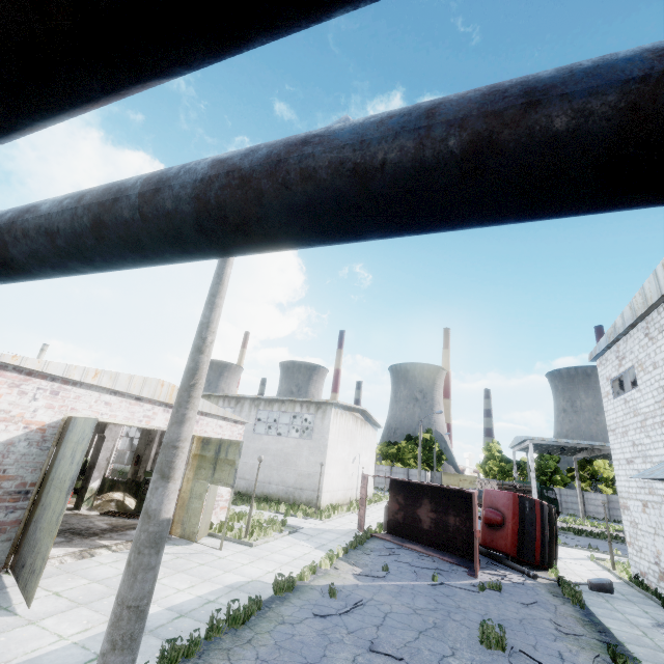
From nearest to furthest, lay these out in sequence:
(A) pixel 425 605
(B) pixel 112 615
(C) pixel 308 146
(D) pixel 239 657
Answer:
(C) pixel 308 146 → (B) pixel 112 615 → (D) pixel 239 657 → (A) pixel 425 605

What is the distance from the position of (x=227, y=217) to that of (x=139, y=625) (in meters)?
5.77

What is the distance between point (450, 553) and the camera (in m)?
16.1

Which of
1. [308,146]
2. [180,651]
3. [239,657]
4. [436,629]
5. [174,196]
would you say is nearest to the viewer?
[308,146]

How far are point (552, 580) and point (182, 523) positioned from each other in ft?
50.1

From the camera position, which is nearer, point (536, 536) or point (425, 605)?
point (425, 605)

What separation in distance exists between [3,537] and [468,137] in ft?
42.7

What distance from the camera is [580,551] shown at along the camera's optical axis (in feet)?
72.3

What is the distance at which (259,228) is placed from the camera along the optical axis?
1.77 meters

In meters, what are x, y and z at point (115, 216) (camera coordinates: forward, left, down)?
(2.03, 1.32, -0.71)

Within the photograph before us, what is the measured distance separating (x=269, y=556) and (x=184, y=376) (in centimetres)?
1037

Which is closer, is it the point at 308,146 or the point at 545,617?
the point at 308,146

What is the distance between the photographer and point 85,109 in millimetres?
1349

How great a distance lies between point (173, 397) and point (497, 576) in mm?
15294

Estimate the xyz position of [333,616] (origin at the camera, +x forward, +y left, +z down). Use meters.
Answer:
(8.46, -0.04, 7.26)

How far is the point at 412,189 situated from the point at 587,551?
102ft

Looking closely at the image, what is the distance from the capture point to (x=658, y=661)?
8320mm

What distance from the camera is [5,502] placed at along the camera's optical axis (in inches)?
338

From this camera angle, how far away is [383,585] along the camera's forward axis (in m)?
11.1

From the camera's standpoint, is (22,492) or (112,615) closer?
(112,615)

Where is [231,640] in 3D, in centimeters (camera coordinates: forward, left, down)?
(686, 207, 638)

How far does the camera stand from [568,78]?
3.98 ft

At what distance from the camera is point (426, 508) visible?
1780 cm
